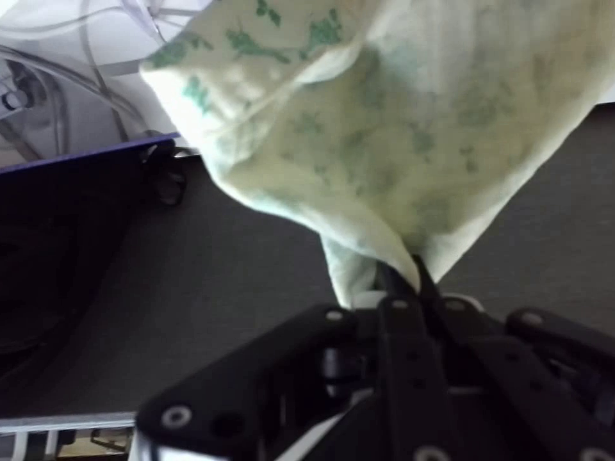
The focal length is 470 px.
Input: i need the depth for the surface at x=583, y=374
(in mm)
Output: Maybe 110 mm.
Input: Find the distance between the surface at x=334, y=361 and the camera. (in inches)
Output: Roughly 4.7 in from the viewpoint.
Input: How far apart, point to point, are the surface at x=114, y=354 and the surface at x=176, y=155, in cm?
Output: It comes to 32.9 cm.
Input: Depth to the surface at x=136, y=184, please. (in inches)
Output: Close to 28.5 in.
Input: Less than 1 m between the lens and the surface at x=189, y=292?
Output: yep
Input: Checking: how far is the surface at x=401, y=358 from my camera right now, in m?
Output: About 0.096 m.
